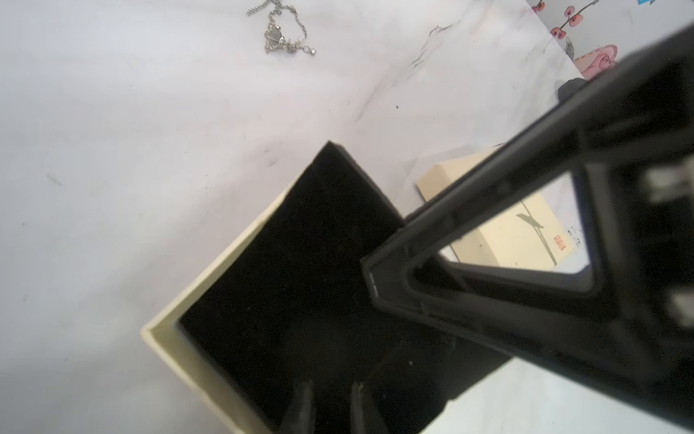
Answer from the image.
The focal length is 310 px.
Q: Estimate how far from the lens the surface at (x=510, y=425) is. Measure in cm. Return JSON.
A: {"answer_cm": 16}
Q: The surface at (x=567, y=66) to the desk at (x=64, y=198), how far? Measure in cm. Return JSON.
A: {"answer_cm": 58}
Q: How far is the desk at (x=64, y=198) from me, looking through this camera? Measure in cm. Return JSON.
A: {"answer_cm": 12}
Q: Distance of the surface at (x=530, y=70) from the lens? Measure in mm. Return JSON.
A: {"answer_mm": 393}
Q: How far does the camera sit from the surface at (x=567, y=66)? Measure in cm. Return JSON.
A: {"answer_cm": 47}
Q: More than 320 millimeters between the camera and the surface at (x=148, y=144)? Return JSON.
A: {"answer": false}
